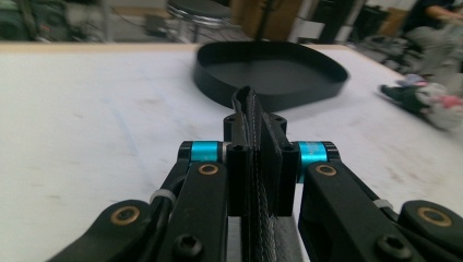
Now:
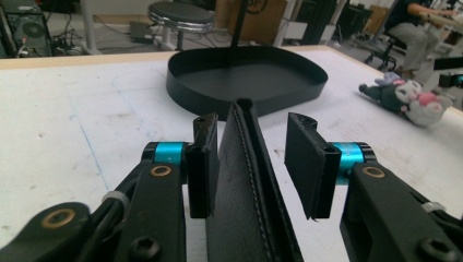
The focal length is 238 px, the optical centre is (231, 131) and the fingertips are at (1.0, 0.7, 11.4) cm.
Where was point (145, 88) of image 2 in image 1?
[172, 77]
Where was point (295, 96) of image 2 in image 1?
[314, 93]
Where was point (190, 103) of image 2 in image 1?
[217, 93]
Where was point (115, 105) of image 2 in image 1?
[145, 91]
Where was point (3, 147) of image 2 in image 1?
[47, 125]
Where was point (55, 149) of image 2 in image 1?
[92, 129]
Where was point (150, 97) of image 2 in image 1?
[176, 86]
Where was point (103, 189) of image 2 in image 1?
[140, 169]
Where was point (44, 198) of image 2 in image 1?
[87, 173]
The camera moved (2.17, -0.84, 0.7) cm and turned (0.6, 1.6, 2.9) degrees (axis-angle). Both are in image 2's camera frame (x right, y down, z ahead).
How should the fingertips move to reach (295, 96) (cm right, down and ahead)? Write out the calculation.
Match in image 1: (314, 93)
Lens distortion: small, but the point shifts too little to triangulate reliably
Depth ≈ 34.6 cm
Right of the camera = (x - centre x) · depth / focal length = (295 - 231) · 34.6 / 238 = 9.3 cm
Down from the camera = (y - centre y) · depth / focal length = (96 - 131) · 34.6 / 238 = -5.1 cm
Offset = (right, down, depth) - fingertips = (9.3, -5.1, 34.6) - (1.0, 0.7, 11.4) = (8.3, -5.8, 23.2) cm
Would the fingertips close on that exact spot? no
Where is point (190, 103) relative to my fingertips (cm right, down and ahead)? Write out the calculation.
Match in image 1: (217, 93)
Lens distortion: small
Corrected for the turn = (217, 93) rotated by (-0.6, -1.6, -2.9) degrees = (209, 96)
Shift in x = 209 - 190 = 19 px
Pixels from centre = 209 - 231 = -22 px
Depth = (focal length · move right - pixels from centre · move ahead) / shift = (238 · 2.17 - (-22) · 0.7) / 19 = (516.46 - (-15.4)) / 19 = 531.86 / 19 = 28.0 cm
Right of the camera = (x - centre x) · depth / focal length = (190 - 231) · 28.0 / 238 = -4.8 cm
Down from the camera = (y - centre y) · depth / focal length = (103 - 131) · 28.0 / 238 = -3.3 cm
Offset = (right, down, depth) - fingertips = (-4.8, -3.3, 28.0) - (1.0, 0.7, 11.4) = (-5.8, -4.0, 16.6) cm
Would the fingertips close on that exact spot? no
